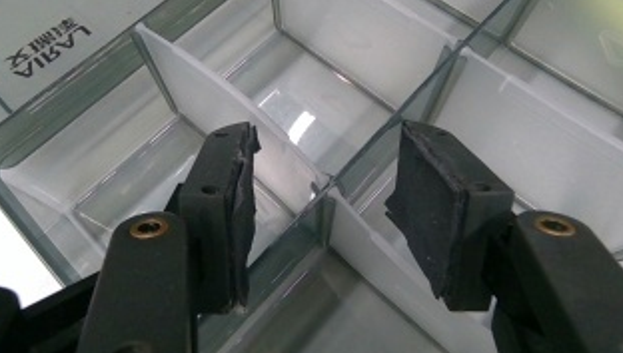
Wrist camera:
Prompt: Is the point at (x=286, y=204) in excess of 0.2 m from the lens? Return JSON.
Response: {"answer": false}

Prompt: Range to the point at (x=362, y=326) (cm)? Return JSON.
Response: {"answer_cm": 12.0}

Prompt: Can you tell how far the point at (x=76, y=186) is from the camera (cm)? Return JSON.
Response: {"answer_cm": 13.5}

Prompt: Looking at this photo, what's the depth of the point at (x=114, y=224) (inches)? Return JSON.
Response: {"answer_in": 5.1}

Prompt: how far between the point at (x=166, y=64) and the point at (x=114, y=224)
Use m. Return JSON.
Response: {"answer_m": 0.052}

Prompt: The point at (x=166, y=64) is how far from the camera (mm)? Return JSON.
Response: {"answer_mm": 114}

